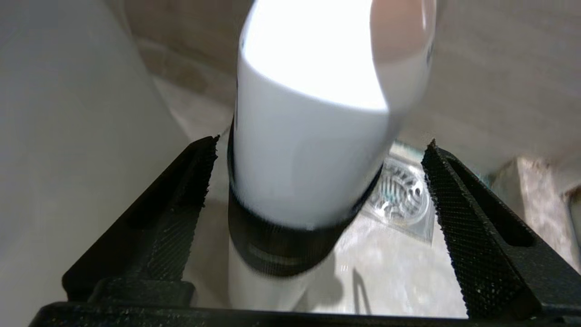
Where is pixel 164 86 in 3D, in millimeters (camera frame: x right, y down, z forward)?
(-184, -108, 420)

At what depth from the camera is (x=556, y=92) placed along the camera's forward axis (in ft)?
0.86

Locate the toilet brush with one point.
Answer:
(309,136)

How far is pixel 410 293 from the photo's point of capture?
27.4 centimetres

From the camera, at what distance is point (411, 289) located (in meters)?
0.28

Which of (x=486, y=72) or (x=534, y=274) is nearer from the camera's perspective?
(x=534, y=274)

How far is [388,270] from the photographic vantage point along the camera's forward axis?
0.29m

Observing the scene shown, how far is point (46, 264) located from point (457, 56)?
362 millimetres

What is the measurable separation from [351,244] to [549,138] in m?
0.23

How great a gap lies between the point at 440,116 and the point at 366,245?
0.17 meters

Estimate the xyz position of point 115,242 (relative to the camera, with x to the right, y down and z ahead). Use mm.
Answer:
(-43, 20, 71)

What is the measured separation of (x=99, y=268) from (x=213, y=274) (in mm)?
215

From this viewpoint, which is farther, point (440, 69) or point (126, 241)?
point (440, 69)

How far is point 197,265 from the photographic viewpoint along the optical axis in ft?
0.87

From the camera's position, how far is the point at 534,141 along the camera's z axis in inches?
12.05

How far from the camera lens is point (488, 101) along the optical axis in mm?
295

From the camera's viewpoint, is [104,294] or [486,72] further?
[486,72]

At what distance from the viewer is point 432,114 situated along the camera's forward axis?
0.34 meters
